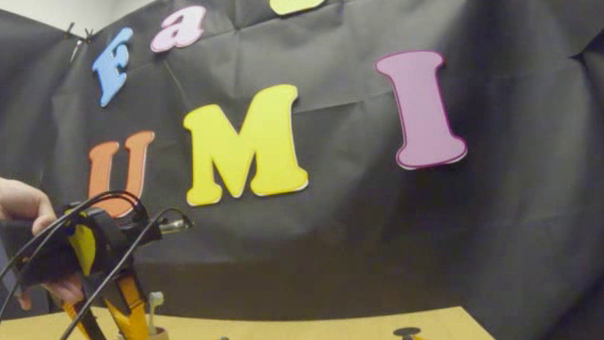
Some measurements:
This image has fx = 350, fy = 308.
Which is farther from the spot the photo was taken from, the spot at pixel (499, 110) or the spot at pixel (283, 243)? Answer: The spot at pixel (283, 243).
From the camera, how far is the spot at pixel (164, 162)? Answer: 103.9 centimetres.
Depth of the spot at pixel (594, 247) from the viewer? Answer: 51.6 centimetres.
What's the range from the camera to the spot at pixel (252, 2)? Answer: 106.5 centimetres.
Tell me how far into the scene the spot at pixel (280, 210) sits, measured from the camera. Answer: 83.8 centimetres.
